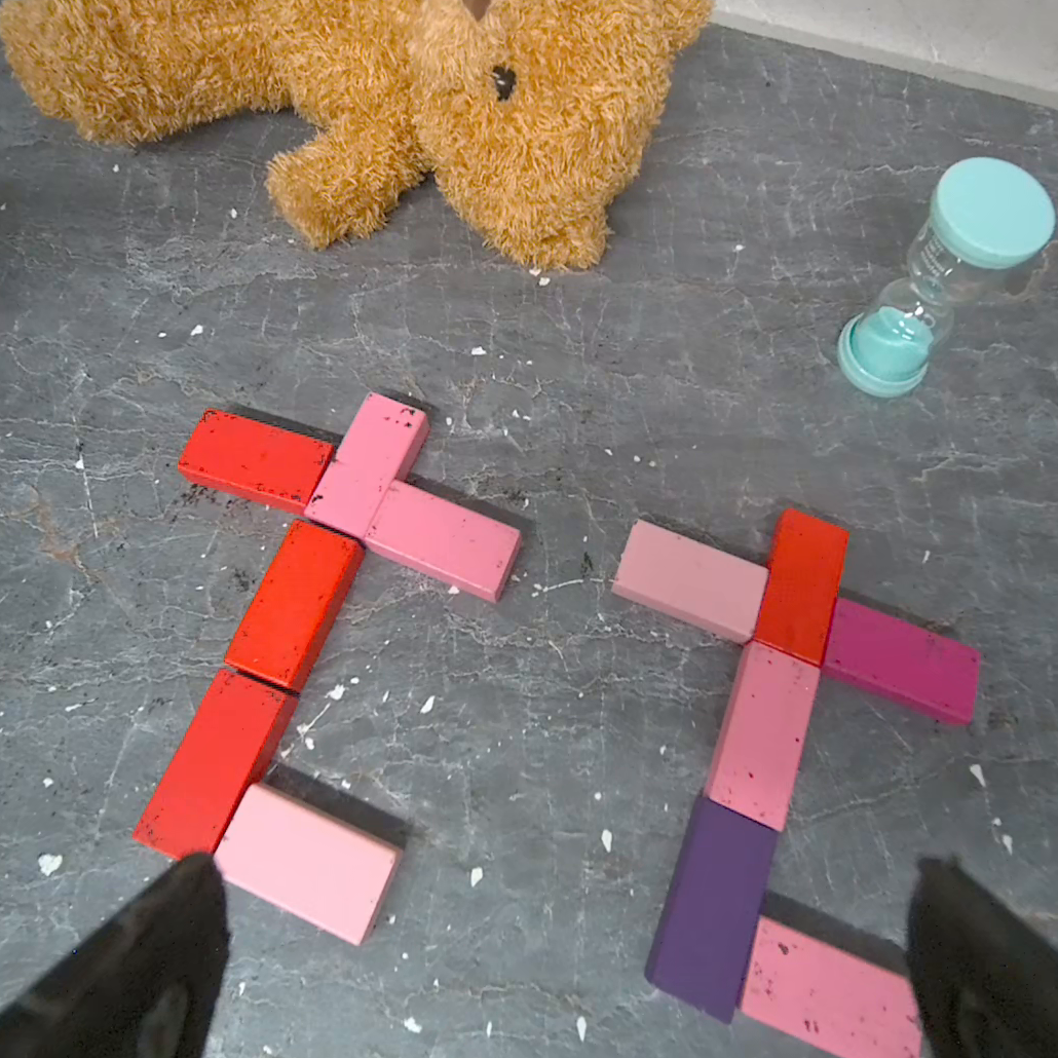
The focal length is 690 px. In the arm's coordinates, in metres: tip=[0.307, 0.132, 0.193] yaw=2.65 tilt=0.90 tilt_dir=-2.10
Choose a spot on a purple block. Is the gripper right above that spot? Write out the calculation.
Purple block: pixel (698, 962)
Spot straight below the gripper: (555, 856)
Offset right in the picture ~ 0.050 m
Offset up in the picture ~ -0.030 m
Picture right, in the arm's axes = (cos(yaw), sin(yaw)) = (cos(2.65), sin(2.65)) = (-0.882, 0.472)
Picture up, in the arm's axes = (-sin(yaw), cos(yaw)) = (-0.472, -0.882)
Move = offset right * picture right + offset up * picture up = 0.050 * (-0.882, 0.472) + (-0.030) * (-0.472, -0.882) = (-0.030, 0.050) m
Goal = tip + move = (0.307, 0.132) + (-0.030, 0.050) = (0.277, 0.182) m
Length of the move = sqrt((-0.030)**2 + 0.050**2) = 0.058 m
Lined up (within 0.02 m)? 0.058 >= 0.02, so no
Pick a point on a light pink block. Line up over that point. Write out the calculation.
Light pink block: pixel (295, 856)
Spot straight below the gripper: (555, 856)
Offset right in the picture ~ -0.092 m
Offset up in the picture ~ 0.000 m
Picture right, in the arm's axes = (cos(yaw), sin(yaw)) = (cos(2.65), sin(2.65)) = (-0.882, 0.472)
Picture up, in the arm's axes = (-sin(yaw), cos(yaw)) = (-0.472, -0.882)
Move = offset right * picture right + offset up * picture up = -0.092 * (-0.882, 0.472) + 0.000 * (-0.472, -0.882) = (0.081, -0.043) m
Goal = tip + move = (0.307, 0.132) + (0.081, -0.043) = (0.388, 0.089) m
Length of the move = sqrt(0.081**2 + (-0.043)**2) = 0.092 m
Already lined up (within 0.02 m)? 0.092 >= 0.02, so no
